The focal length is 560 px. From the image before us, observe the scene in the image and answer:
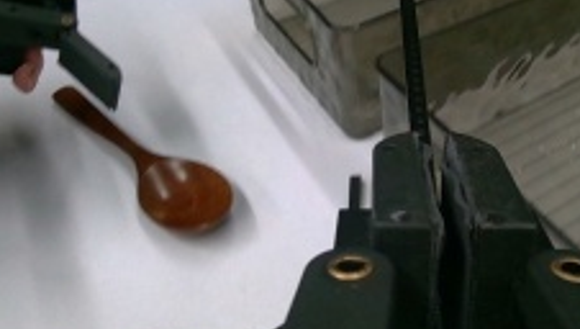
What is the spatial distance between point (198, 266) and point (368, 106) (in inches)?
4.70

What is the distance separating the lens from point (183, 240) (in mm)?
294

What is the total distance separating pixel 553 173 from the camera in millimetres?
274

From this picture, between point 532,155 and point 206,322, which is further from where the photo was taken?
point 532,155

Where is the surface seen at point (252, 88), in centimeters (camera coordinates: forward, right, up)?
(37.2, -2.3, 5.0)

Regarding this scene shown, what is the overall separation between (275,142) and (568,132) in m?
0.17

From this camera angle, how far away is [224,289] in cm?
26.8

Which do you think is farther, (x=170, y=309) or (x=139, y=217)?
(x=139, y=217)

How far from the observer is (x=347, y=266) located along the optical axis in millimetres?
71

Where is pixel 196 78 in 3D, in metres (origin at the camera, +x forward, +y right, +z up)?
(0.390, -0.062, 0.059)

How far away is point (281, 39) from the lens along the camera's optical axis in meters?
0.36

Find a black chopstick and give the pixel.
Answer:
(406, 42)

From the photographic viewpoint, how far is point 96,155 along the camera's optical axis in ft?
1.16

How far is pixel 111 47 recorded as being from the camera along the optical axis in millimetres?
434

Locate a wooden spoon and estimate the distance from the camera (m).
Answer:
(168, 183), 0.300 m

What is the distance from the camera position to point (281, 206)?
0.30 metres

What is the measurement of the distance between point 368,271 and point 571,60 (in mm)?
298

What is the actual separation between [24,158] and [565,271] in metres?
0.35

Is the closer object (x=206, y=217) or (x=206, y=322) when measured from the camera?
(x=206, y=322)
